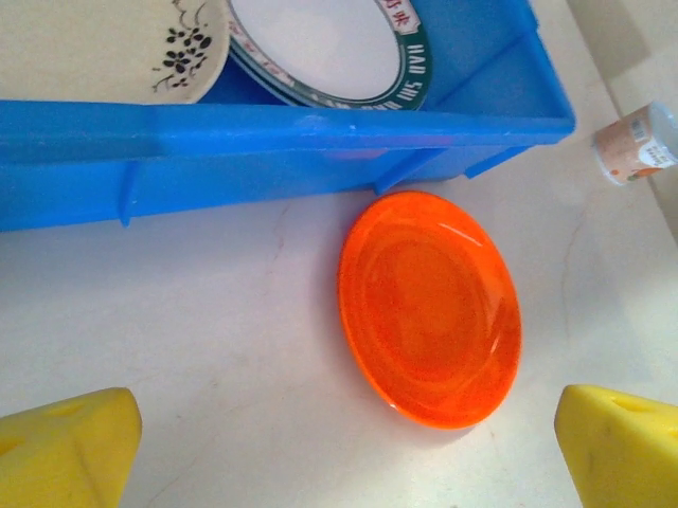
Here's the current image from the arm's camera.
Any idea how far the surface at [189, 35] is from the surface at [438, 55], in cm? Roughly is fine. -> 19
Going by depth from the camera, is the surface at [605, 85] the nearer one relative to the surface at [446, 95]? (Y/N) -> N.
how much deeper in the frame is the surface at [438, 55] than the surface at [50, 133]
Give it in cm. Roughly is fine. -> 22
The surface at [498, 422] vs the surface at [189, 35], which is nearer the lens? -> surface at [189, 35]
how far away is the surface at [369, 21] from the camera in this shot
Give it in cm. Roughly is fine. -> 31
distance from the surface at [605, 85] to the surface at [50, 133], in cm? Roughly is fine. -> 73
